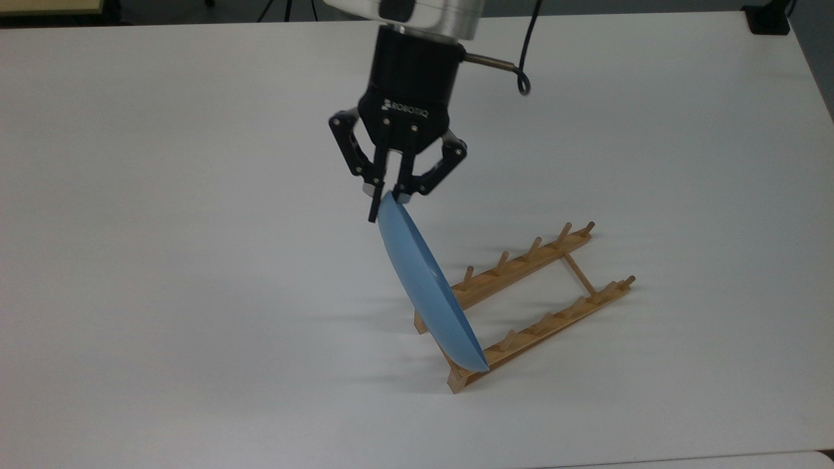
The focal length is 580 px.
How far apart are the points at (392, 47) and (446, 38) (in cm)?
4.5
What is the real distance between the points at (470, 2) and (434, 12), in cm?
3.3
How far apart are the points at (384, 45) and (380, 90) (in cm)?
3.6
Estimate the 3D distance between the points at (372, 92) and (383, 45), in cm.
4.4
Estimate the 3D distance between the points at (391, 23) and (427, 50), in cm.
4.1
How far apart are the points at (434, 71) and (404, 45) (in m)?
0.03
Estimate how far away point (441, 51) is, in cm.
46.6
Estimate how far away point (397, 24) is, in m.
0.47
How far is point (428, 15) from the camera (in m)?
0.44
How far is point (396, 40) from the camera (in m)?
0.46
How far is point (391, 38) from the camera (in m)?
0.47
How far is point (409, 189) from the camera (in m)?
0.54
